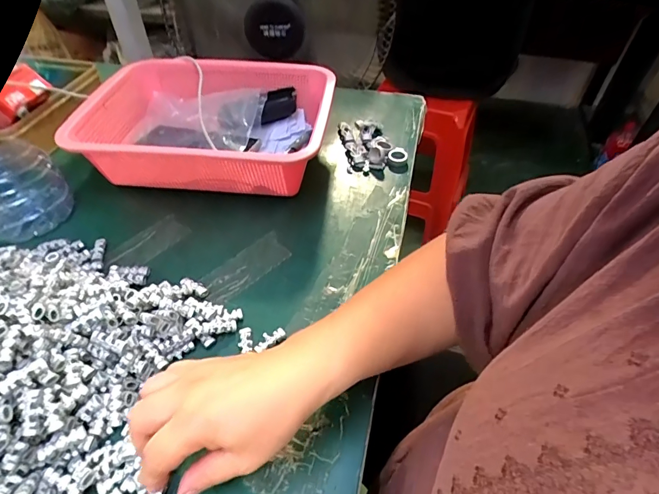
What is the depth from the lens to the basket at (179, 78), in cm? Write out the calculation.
Edge pixels: (61, 125), (322, 143)
Actual size across the line of sight ≈ 34.3 cm
Size in pixels = √((322 − 61)² + (143 − 125)²) = 262 px
Focal length ≈ 400 px
Distance from the camera = focal length × actual size ÷ size in pixels = 400 × 34.3 ÷ 262 = 52.4 cm
